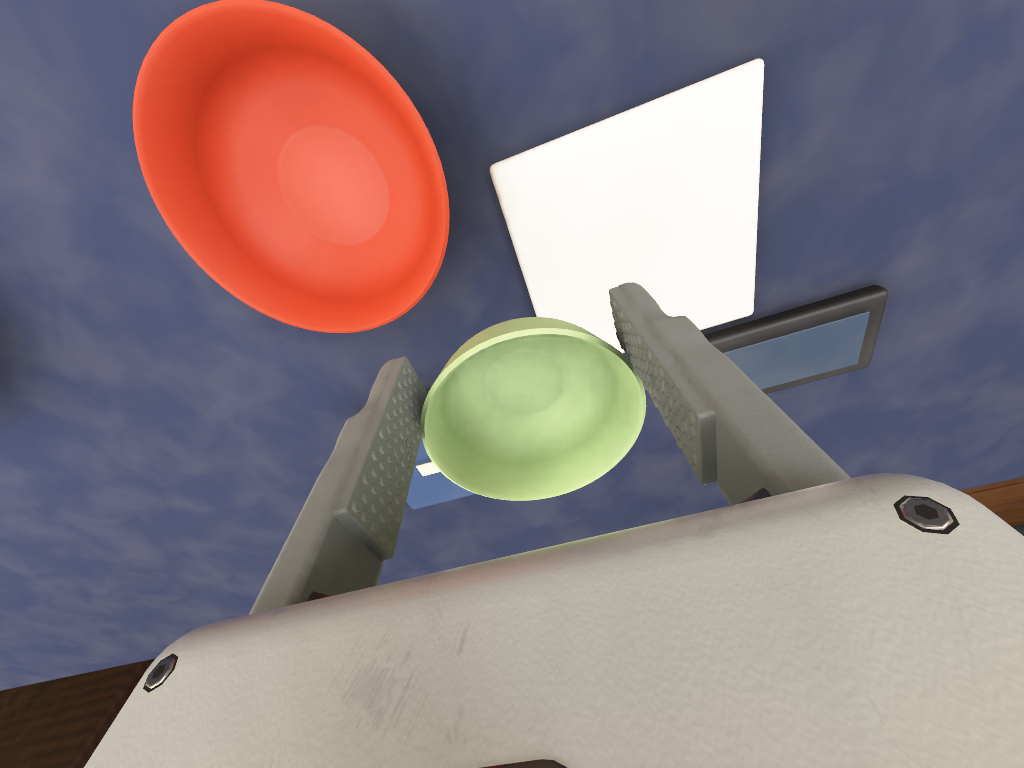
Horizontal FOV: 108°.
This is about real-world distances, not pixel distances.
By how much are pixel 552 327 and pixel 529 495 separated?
0.08 meters

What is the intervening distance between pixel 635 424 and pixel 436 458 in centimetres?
7.8

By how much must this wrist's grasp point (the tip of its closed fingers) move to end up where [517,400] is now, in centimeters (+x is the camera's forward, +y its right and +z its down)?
(2.2, 0.3, 2.4)

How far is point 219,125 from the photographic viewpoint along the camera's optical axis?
0.16m

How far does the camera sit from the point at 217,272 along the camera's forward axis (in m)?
0.17

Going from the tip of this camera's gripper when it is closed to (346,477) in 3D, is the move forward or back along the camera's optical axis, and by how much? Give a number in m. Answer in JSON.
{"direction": "back", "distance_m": 0.052}

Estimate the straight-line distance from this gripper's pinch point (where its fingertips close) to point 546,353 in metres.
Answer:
0.02

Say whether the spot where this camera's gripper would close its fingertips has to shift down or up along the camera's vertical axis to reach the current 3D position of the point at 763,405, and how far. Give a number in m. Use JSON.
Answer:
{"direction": "down", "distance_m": 0.020}

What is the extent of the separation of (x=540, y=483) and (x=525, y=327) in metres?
0.08

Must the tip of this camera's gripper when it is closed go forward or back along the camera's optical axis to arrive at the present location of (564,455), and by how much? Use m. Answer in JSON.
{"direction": "forward", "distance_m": 0.025}

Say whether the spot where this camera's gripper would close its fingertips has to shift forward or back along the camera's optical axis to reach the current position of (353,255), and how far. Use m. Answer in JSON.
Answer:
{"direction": "forward", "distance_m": 0.055}

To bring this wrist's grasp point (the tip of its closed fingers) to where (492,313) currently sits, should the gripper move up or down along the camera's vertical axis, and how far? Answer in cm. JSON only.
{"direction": "up", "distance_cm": 2.8}

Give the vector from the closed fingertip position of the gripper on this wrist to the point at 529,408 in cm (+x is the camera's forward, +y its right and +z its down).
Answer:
(2.5, 0.8, 2.8)

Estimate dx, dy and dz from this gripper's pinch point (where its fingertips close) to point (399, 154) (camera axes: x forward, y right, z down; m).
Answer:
(0.027, -0.052, -0.090)

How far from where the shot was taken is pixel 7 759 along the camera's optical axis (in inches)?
51.90

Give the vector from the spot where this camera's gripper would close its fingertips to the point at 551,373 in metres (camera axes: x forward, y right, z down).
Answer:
(0.015, 0.017, 0.012)

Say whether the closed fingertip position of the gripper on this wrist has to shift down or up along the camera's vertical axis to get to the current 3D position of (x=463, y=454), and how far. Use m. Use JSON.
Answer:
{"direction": "down", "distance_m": 0.046}

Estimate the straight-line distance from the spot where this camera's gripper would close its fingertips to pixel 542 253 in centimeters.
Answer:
8.5

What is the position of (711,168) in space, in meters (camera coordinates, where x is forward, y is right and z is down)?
(0.185, 0.100, -0.108)

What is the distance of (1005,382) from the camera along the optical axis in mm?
278
